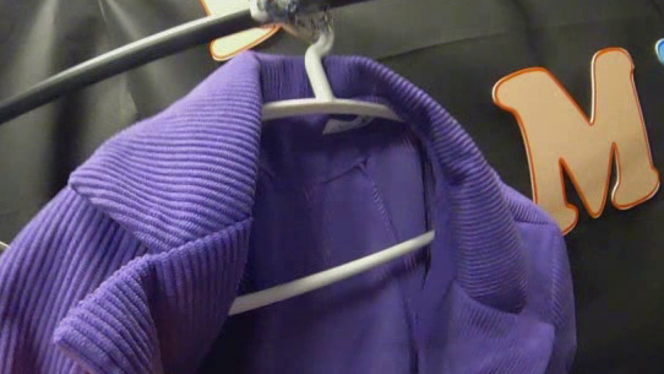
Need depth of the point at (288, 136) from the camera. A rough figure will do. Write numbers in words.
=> Two hundred twenty-three millimetres.
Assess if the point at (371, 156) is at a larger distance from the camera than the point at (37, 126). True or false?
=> False.
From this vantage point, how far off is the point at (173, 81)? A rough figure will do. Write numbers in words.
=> Seven hundred seventy-one millimetres.
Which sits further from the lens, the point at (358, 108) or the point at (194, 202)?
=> The point at (358, 108).
